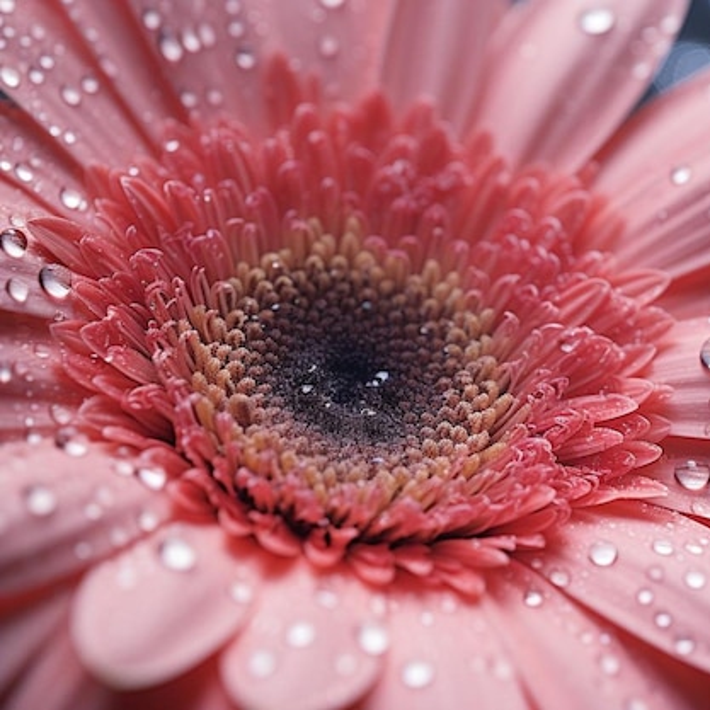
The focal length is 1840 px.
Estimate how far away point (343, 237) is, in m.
0.149
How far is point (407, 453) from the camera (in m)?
0.137
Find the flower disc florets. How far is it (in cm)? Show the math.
Position in the image: (361, 334)
Endpoints: (45, 237), (647, 395)
Apparent span = √((647 − 45)² + (395 − 237)²) = 622 px
True span ≈ 4.7 cm
Distance from the camera = focal length × true span ÷ apparent span = 1840 × 4.7 ÷ 622 = 13.9 cm
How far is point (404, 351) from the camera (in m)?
0.147
